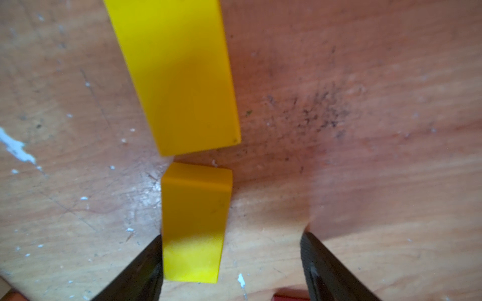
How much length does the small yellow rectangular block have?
5.7 cm

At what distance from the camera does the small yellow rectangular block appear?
7.3 cm

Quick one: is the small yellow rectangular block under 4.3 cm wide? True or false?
true

